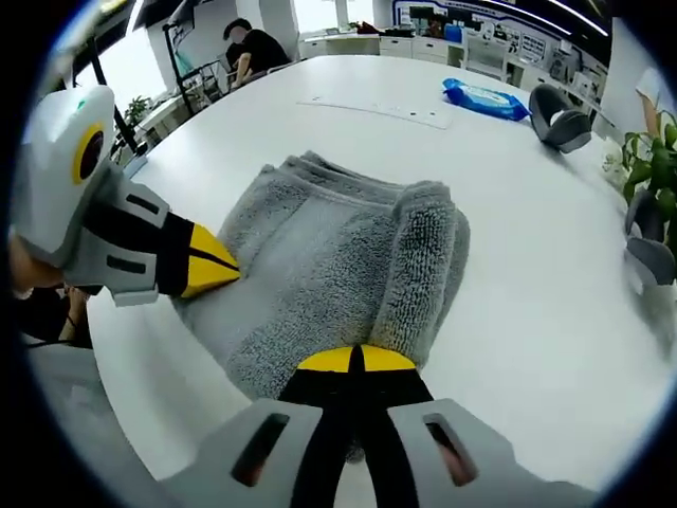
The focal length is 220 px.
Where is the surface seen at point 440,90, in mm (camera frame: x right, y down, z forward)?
(196, -341, 371)

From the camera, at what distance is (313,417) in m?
0.05

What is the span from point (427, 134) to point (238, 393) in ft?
1.11

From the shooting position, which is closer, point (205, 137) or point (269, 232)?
point (269, 232)

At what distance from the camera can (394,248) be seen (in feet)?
0.36

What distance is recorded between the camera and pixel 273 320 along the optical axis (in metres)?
0.13

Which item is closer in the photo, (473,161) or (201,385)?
(201,385)

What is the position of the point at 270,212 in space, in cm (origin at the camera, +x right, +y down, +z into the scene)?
(-6.3, -2.7, 16.7)

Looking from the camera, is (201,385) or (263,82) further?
(263,82)

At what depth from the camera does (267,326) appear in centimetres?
12.4

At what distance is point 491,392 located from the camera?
10.1cm

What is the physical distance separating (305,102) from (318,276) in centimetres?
38.9

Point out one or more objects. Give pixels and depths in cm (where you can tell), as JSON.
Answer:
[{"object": "towel", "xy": [328, 254], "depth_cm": 13.9}, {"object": "person", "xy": [252, 48]}, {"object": "table", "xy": [550, 296]}, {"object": "strip", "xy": [376, 109], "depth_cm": 31.2}]

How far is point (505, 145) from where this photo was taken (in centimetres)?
24.4

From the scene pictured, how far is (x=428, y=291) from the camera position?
0.10 meters

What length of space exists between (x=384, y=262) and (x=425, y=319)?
4.1 centimetres

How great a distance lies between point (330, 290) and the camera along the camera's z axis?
128 mm

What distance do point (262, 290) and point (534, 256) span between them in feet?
0.73
